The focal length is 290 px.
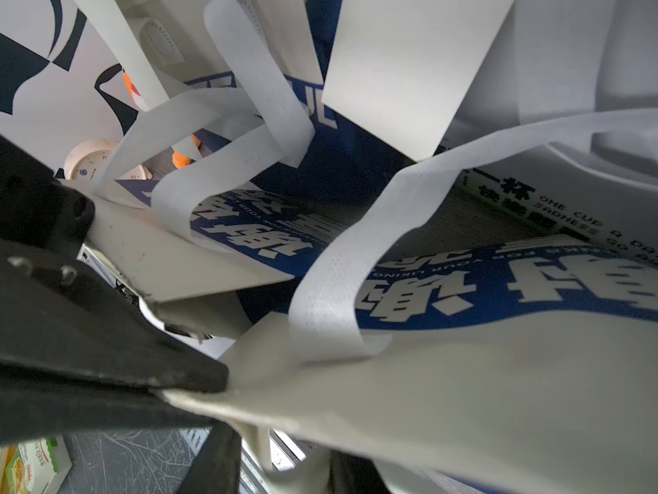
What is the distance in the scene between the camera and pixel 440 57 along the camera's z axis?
0.380 ft

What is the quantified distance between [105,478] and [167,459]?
184 mm

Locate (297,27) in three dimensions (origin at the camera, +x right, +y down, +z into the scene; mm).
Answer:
(-16, -100, 142)

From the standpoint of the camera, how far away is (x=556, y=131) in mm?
115

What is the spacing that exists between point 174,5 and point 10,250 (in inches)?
6.64

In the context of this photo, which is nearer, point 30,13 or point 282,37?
point 282,37

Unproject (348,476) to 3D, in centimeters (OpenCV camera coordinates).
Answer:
(0.4, 4.6, 6.4)

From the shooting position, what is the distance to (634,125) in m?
0.105

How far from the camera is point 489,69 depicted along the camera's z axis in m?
0.117

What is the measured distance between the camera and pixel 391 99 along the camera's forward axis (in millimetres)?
136

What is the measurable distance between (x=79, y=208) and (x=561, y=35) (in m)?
0.176

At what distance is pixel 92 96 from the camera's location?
515mm

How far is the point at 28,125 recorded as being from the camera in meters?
0.451

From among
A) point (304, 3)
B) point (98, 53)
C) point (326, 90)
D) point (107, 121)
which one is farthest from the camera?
point (107, 121)

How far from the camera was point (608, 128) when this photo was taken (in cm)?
10.9

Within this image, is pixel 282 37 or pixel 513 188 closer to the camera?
pixel 282 37

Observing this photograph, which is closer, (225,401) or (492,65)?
(225,401)

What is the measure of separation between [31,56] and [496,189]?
0.700 meters

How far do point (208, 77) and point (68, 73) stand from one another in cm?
49.6

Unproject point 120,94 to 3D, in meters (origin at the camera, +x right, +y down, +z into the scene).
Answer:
(-0.435, -0.297, 0.553)

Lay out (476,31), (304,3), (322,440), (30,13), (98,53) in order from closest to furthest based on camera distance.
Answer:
(322,440) → (476,31) → (304,3) → (30,13) → (98,53)

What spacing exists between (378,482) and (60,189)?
0.137 m

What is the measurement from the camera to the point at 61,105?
480 mm
